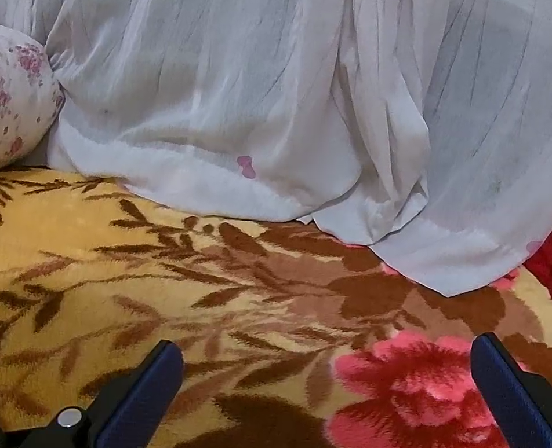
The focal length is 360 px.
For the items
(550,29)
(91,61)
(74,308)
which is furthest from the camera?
(91,61)

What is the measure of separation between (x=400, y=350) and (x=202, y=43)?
1.442 feet

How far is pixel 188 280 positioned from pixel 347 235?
0.21 metres

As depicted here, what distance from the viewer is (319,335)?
0.29 meters

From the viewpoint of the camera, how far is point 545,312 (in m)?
0.34

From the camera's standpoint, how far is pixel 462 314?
1.100 feet

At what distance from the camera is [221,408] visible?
0.673 feet

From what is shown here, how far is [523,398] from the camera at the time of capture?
0.07 m

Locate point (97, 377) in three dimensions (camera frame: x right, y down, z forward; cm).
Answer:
(-12.5, 10.0, 20.4)

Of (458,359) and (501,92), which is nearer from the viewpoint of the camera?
(458,359)

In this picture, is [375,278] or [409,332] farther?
[375,278]

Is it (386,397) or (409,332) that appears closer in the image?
(386,397)

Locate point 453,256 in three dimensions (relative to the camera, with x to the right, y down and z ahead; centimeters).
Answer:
(20.4, 3.7, 37.6)

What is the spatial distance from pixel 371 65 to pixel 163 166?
315 mm

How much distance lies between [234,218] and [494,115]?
38.3cm

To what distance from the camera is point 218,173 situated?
0.49m

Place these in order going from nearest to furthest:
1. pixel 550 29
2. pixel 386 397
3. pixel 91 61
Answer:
pixel 386 397
pixel 550 29
pixel 91 61

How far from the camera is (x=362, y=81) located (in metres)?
0.37

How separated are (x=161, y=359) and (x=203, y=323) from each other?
0.612ft

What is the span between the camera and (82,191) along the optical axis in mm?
475

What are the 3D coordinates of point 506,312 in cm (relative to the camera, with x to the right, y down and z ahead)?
(26.3, 10.2, 34.0)

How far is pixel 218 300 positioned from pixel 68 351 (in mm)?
143

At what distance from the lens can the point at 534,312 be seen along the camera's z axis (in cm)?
33.9
